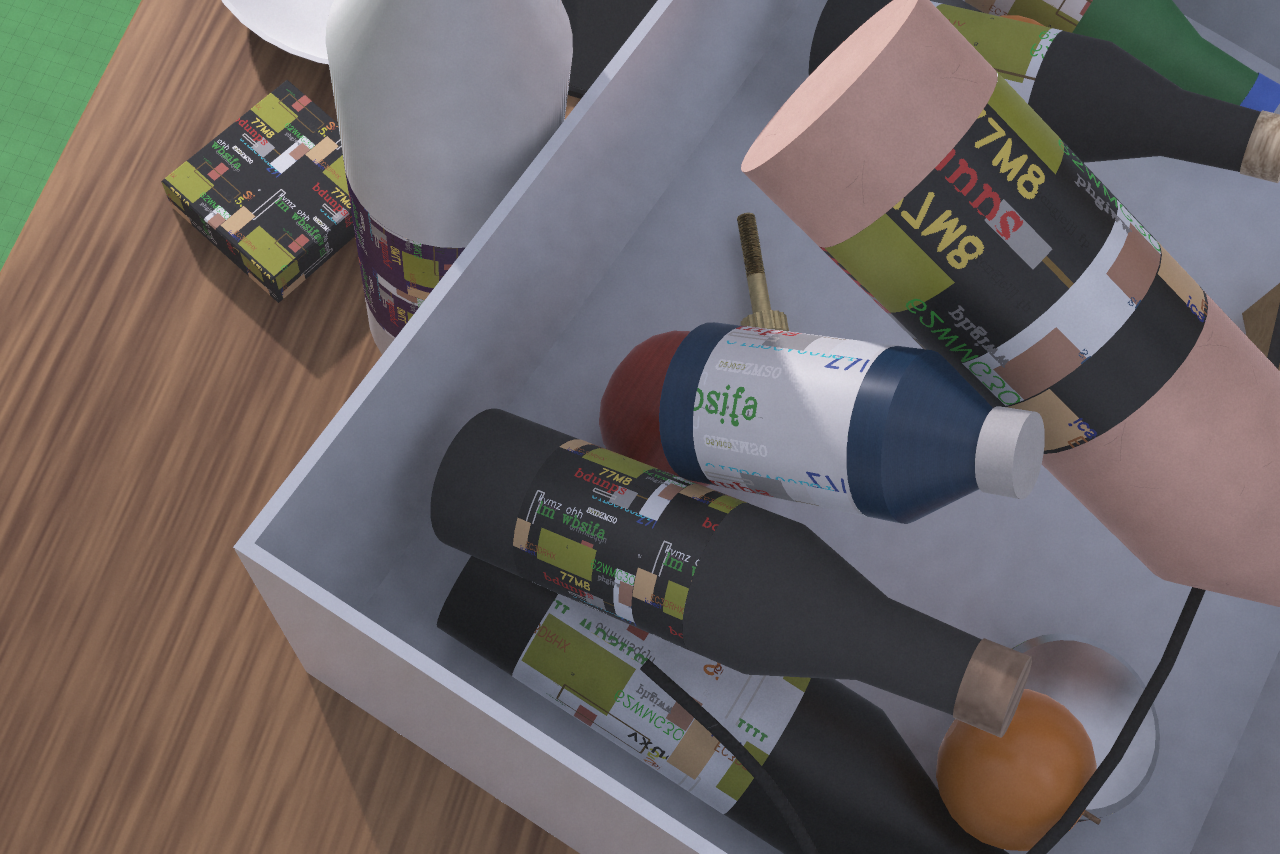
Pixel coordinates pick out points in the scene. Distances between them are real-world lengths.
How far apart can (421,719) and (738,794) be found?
13.9 centimetres

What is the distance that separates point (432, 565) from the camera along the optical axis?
671 mm

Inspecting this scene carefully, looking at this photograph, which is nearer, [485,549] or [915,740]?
[485,549]

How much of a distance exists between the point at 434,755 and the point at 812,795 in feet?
0.57

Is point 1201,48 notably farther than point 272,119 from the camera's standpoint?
Yes

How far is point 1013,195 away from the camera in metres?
0.48

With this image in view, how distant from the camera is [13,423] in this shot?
67.4cm

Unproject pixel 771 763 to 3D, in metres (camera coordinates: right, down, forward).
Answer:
(0.055, 0.140, 0.584)

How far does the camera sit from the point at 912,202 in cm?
47.7

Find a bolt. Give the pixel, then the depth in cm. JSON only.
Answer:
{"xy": [757, 279], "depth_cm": 72.5}

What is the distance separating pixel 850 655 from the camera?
0.50 m

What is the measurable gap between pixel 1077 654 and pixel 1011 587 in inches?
2.17

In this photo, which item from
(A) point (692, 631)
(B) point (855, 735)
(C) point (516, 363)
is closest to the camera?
(A) point (692, 631)

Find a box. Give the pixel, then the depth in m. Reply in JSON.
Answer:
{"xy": [270, 191], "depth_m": 0.702}

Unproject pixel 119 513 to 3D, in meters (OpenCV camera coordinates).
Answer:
(-0.246, 0.041, 0.665)

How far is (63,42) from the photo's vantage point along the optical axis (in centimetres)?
157.1

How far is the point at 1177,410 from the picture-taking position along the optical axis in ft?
1.64

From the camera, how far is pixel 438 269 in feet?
1.90

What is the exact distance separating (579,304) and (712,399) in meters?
0.22
